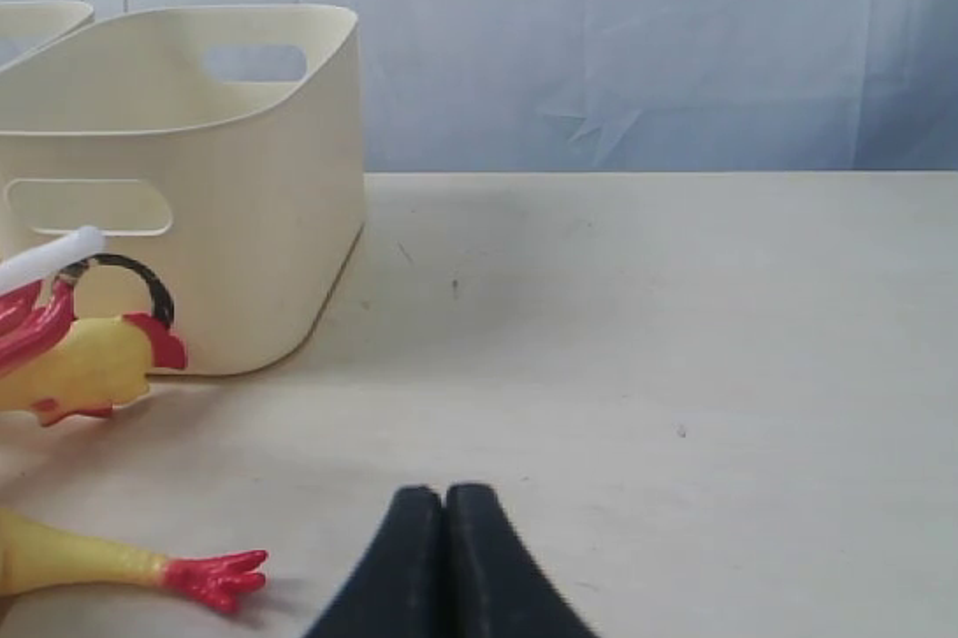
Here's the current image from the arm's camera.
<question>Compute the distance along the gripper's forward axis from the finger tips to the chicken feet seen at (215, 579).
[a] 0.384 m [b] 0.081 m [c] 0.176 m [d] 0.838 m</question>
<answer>[c]</answer>
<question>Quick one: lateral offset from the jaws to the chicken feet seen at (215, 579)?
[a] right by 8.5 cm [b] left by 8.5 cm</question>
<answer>[b]</answer>
